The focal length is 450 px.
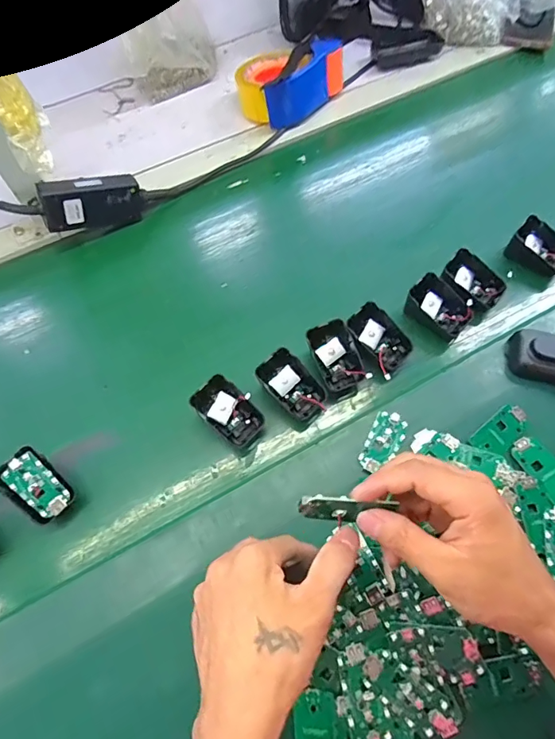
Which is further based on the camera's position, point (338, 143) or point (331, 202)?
point (338, 143)

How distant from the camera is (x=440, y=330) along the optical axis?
18.87 inches

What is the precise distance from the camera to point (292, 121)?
66.1 centimetres

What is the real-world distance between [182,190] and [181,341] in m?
0.219

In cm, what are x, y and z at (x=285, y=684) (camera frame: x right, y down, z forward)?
(0.4, 17.2, 24.3)

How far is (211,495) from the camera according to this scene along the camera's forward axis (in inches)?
16.58

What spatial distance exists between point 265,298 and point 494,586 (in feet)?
1.315

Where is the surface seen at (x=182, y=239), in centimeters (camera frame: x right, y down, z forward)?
(-12.4, -17.0, 58.3)

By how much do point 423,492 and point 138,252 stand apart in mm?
468

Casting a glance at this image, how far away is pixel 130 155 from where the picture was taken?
647 millimetres

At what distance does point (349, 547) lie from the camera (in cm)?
28.7

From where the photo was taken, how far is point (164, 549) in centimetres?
39.9

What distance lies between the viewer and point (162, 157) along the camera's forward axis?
2.130 feet

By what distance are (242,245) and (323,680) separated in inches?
18.43

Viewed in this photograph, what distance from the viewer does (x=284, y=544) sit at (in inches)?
12.23

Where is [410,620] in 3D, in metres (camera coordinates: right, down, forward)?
(0.105, 0.198, 0.351)

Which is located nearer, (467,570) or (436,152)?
(467,570)

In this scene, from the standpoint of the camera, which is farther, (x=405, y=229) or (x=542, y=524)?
(x=405, y=229)

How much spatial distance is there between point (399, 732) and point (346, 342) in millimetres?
325

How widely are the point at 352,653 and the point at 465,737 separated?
10.7 cm

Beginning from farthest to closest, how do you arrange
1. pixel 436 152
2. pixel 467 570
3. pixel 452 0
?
pixel 452 0 → pixel 436 152 → pixel 467 570

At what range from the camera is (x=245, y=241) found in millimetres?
575

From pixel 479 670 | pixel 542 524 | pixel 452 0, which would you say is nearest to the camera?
pixel 479 670
